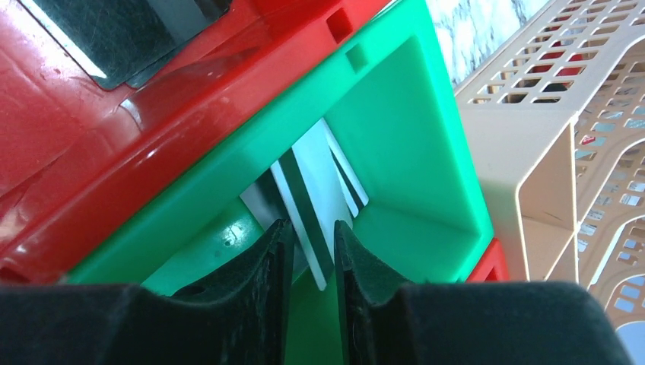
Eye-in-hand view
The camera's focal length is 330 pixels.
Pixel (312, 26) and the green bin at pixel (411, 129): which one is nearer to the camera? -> Pixel (312, 26)
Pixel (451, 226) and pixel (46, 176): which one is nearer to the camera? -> Pixel (46, 176)
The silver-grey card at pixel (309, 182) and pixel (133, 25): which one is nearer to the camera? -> Pixel (133, 25)
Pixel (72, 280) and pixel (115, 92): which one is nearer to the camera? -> Pixel (72, 280)
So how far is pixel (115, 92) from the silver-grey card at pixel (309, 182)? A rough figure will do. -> Approximately 92 mm
